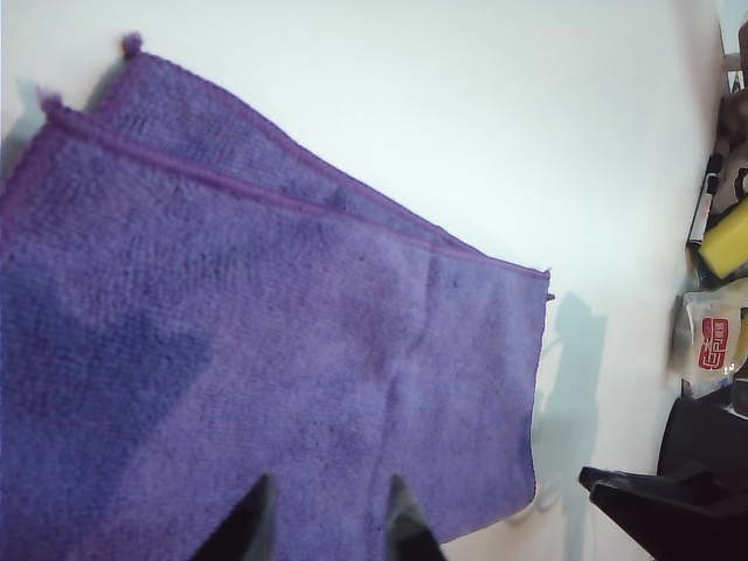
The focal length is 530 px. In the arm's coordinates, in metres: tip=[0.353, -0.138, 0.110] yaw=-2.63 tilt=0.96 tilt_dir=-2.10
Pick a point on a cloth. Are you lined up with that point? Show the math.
Cloth: at (258, 317)
Going straight down, the gripper lands at: (161, 419)
Gap right in the picture ~ 0.027 m
Gap up in the picture ~ 0.023 m
Picture right, in the arm's axes = (cos(yaw), sin(yaw)) = (cos(-2.63), sin(-2.63)) = (-0.872, -0.490)
Picture up, in the arm's axes = (-sin(yaw), cos(yaw)) = (0.490, -0.872)
Move = gap right * picture right + gap up * picture up = 0.027 * (-0.872, -0.490) + 0.023 * (0.490, -0.872) = (-0.012, -0.033) m
New position = tip + move = (0.353, -0.138) + (-0.012, -0.033) = (0.341, -0.171) m
Length of the move = sqrt((-0.012)**2 + (-0.033)**2) = 0.035 m
Lined up (within 0.02 m)? 0.035 >= 0.02, so no
